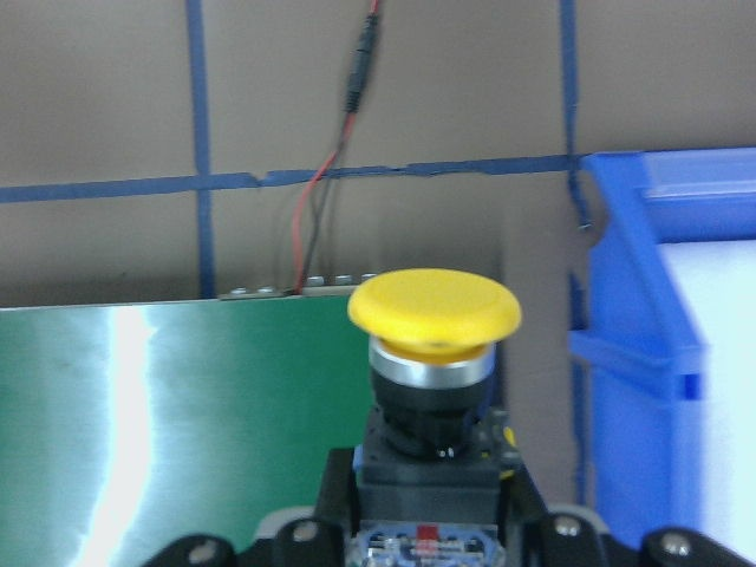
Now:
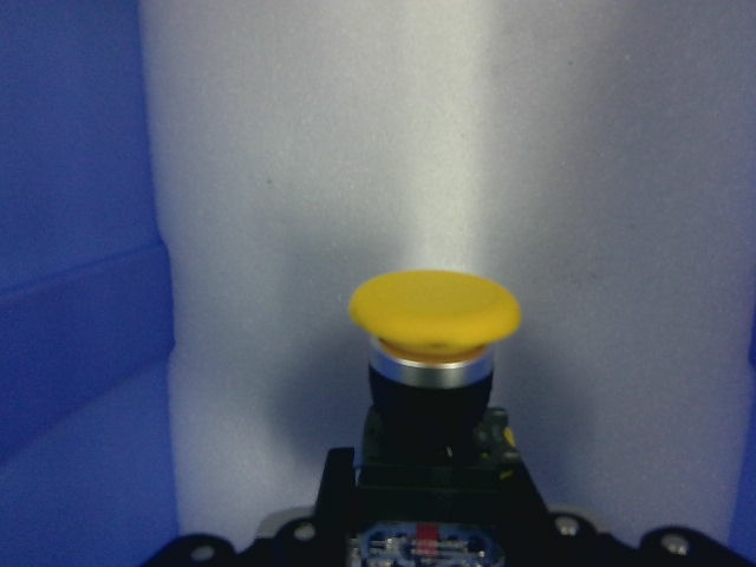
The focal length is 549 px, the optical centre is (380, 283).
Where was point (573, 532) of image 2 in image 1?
on the gripper
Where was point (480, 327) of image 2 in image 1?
moved
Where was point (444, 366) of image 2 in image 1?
moved
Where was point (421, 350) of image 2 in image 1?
moved
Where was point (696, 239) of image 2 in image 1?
out of view
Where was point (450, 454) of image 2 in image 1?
moved
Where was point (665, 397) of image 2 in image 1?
out of view
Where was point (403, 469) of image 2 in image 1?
moved
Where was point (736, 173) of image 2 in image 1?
out of view
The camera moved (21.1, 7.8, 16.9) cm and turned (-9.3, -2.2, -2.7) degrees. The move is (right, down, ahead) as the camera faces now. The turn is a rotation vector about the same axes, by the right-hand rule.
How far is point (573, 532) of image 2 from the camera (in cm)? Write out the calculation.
Match in image 1: it moves with the camera, so can't triangulate
Depth by eye ~ 11.0 cm
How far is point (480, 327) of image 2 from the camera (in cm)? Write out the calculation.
Match in image 1: it moved, so can't triangulate
Depth by eye ~ 12.7 cm
